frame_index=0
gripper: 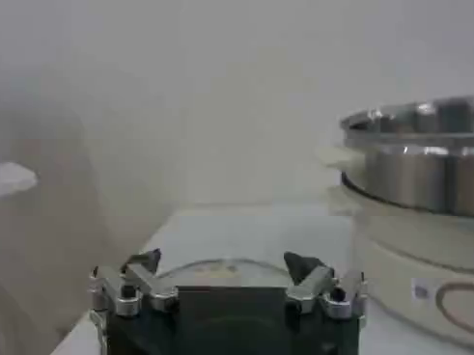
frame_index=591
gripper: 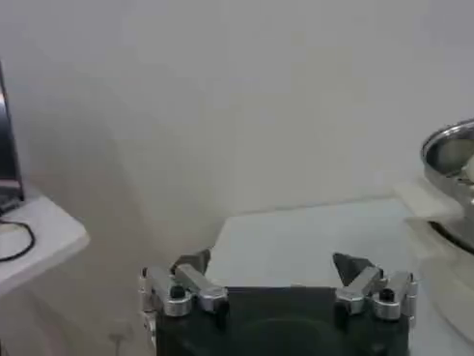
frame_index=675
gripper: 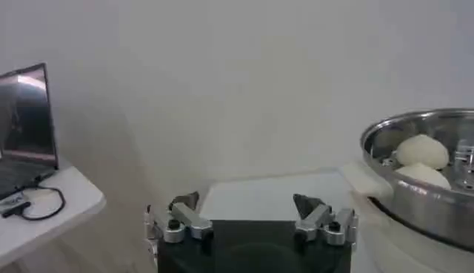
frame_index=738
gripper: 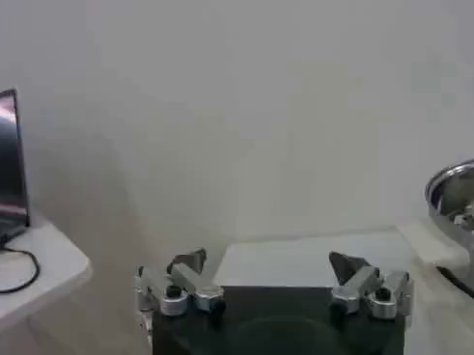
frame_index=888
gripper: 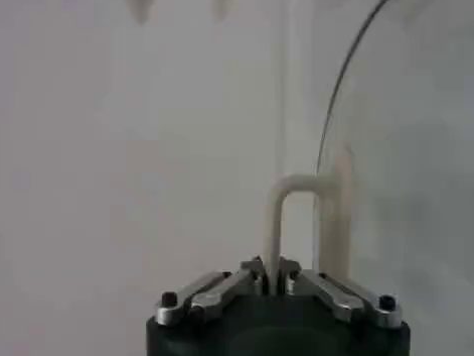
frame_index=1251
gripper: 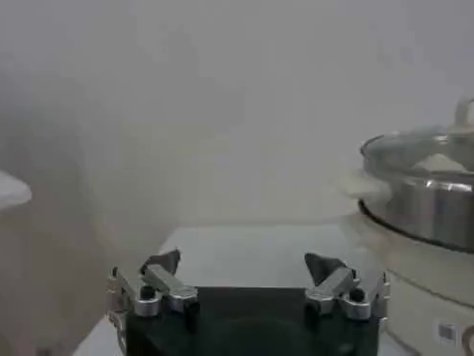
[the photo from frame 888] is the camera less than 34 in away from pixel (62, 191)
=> Yep
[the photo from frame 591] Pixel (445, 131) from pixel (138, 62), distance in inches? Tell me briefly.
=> Roughly 24.4 in in a straight line.
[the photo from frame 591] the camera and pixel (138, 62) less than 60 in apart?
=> Yep
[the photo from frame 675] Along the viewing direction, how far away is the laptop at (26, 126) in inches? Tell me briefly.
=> Around 26.0 in.
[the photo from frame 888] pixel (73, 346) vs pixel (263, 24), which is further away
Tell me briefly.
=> Pixel (73, 346).
